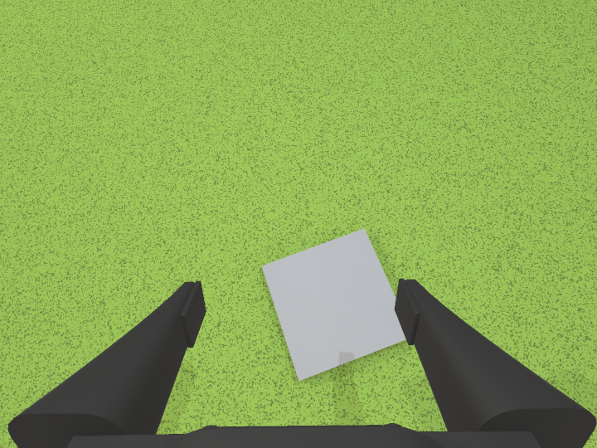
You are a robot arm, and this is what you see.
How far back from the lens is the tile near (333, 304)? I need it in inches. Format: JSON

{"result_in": 7}

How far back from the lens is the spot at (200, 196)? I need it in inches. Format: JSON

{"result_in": 9}

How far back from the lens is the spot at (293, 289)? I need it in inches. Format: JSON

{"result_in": 8}

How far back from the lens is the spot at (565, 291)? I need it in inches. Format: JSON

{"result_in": 8}

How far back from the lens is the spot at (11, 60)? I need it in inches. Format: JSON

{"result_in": 11}

